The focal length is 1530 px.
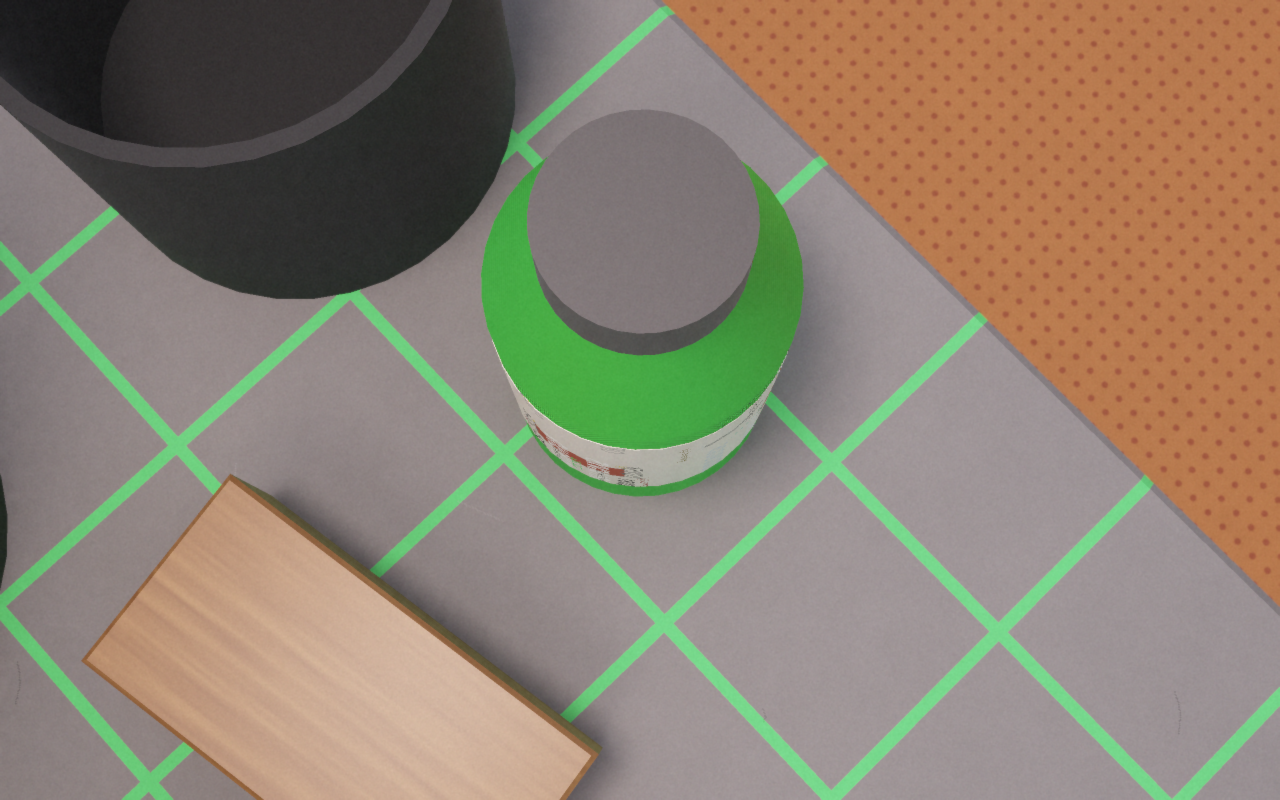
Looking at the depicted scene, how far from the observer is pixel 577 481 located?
0.287 m

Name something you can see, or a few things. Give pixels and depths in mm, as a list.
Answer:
- block [323,673]: 250 mm

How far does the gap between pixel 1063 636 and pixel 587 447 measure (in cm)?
10.4

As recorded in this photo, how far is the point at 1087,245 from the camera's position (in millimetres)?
1161

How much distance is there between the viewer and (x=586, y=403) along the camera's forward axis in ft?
0.712

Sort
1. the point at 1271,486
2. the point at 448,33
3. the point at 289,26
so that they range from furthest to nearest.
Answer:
the point at 1271,486, the point at 289,26, the point at 448,33

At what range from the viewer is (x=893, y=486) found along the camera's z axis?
28.7 centimetres

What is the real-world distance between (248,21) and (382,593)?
12.1 centimetres

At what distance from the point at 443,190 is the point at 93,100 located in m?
0.075

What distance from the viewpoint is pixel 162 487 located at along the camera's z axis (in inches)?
11.30

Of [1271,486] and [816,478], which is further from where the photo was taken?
[1271,486]

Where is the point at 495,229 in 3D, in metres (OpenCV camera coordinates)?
(-0.021, -0.025, 0.225)

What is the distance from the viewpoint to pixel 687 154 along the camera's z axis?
0.198 m

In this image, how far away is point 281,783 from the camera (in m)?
0.247

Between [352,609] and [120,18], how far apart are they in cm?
13.1

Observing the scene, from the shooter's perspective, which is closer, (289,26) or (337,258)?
(337,258)

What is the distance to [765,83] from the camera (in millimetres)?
1185

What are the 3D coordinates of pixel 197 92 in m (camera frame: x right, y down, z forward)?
(-0.086, -0.060, 0.297)
